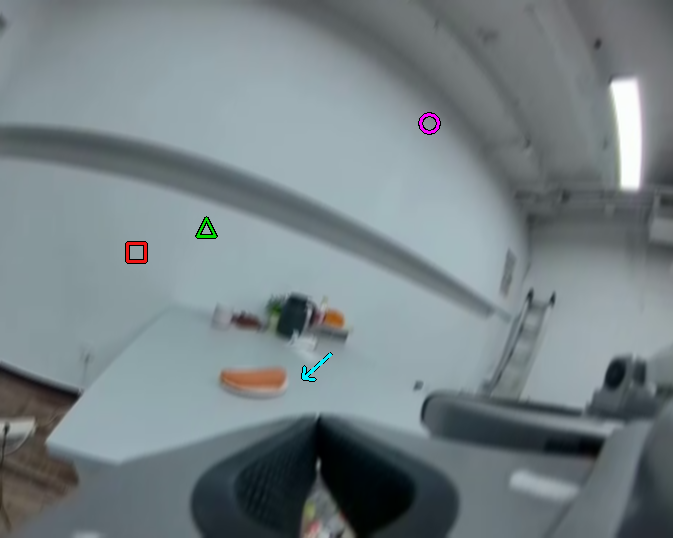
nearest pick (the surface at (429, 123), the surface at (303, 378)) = The surface at (303, 378).
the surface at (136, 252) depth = 83 cm.
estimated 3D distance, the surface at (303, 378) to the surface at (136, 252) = 101 cm.
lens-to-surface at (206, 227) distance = 100 cm.
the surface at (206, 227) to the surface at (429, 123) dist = 181 cm.
